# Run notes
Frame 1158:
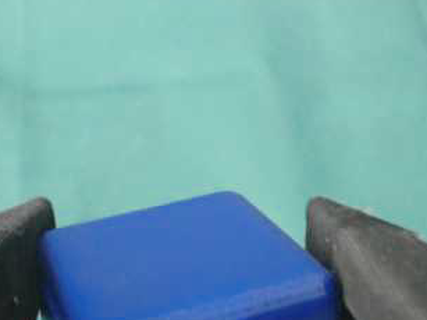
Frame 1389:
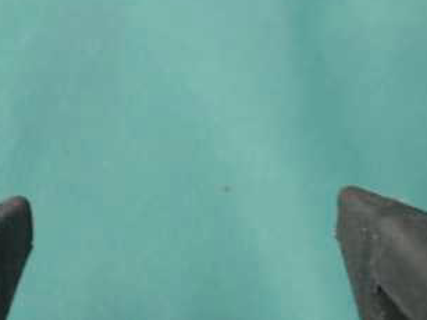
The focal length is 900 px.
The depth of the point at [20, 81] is 0.364 m.
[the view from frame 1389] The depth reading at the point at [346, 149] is 0.364 m.
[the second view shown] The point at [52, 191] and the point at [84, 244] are 0.025 m apart.
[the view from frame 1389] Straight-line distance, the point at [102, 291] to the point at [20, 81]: 0.092 m.
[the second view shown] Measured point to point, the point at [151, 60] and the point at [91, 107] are 0.032 m apart.
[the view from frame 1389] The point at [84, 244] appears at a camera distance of 0.345 m.
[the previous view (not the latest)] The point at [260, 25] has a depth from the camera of 0.460 m.
